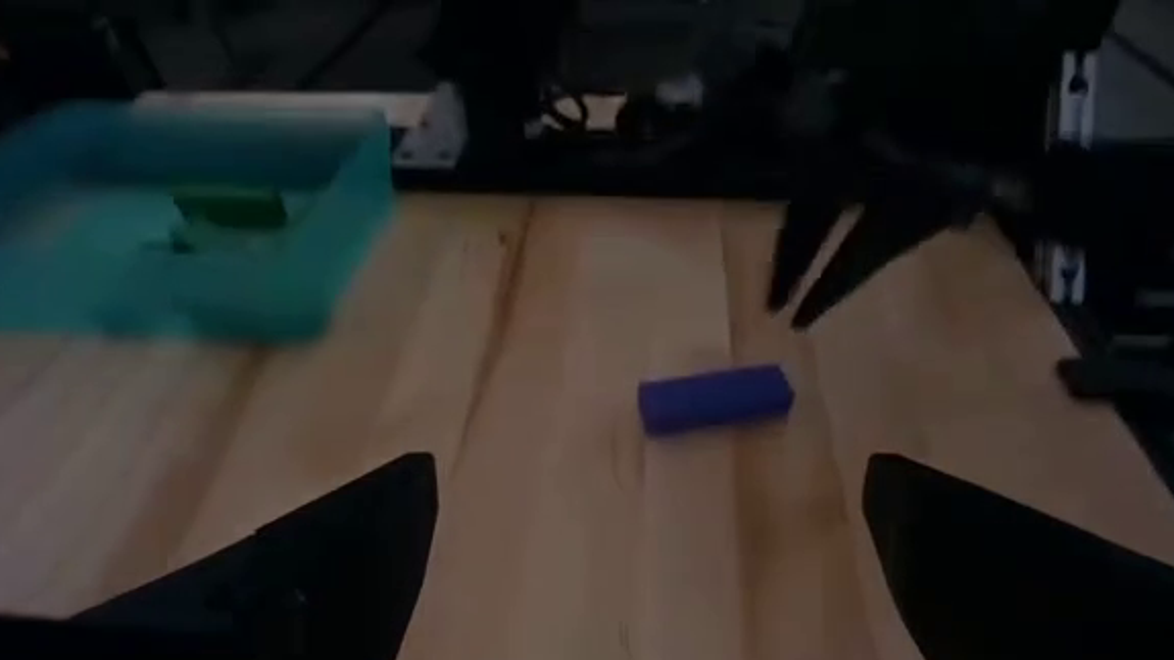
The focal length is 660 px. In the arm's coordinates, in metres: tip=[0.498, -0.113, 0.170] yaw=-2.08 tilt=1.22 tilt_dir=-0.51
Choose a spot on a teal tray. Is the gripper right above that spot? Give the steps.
Teal tray: at (62, 287)
Where the gripper would land: below the picture
Error right in the picture ≈ -0.317 m
Error up in the picture ≈ 0.247 m
Picture right, in the arm's axes = (cos(yaw), sin(yaw)) = (cos(-2.08), sin(-2.08)) = (-0.487, -0.873)
Picture up, in the arm's axes = (-sin(yaw), cos(yaw)) = (0.873, -0.487)
Move = error right * picture right + error up * picture up = -0.317 * (-0.487, -0.873) + 0.247 * (0.873, -0.487) = (0.370, 0.156) m
New position = tip + move = (0.498, -0.113) + (0.370, 0.156) = (0.868, 0.043) m
Length of the move = sqrt(0.370^2 + 0.156^2) = 0.402 m
Lined up (within 0.02 m)? 0.402 >= 0.02, so no
